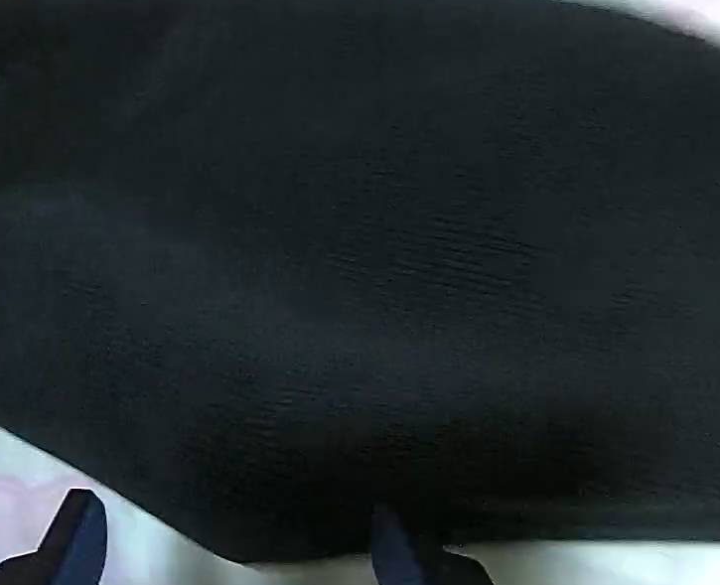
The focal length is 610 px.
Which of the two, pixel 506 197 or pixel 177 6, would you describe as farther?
pixel 177 6

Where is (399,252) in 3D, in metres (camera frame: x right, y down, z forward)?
(0.010, -0.010, 0.151)

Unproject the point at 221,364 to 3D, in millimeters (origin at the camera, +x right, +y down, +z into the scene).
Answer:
(-33, 17, 144)

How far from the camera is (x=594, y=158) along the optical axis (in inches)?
6.16

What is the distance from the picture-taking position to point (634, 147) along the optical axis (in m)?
0.16

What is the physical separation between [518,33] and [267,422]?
131 mm

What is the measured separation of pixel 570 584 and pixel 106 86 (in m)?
0.20

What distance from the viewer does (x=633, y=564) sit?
14.9 cm

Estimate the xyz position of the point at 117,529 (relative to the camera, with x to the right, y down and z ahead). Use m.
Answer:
(-0.078, 0.079, 0.181)

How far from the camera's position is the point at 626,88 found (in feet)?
0.53

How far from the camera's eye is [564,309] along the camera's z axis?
0.478 feet

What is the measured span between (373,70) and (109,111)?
82 mm

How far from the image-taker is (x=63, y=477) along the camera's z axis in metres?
0.19

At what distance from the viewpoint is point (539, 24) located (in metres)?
0.17

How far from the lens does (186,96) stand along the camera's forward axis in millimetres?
173

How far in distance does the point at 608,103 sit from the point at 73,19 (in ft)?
0.57

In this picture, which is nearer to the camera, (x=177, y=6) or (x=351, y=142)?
(x=351, y=142)

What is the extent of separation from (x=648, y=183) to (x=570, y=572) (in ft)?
0.35

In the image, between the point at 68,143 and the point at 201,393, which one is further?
the point at 68,143

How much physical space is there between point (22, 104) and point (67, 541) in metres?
0.15

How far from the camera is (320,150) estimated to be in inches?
6.36
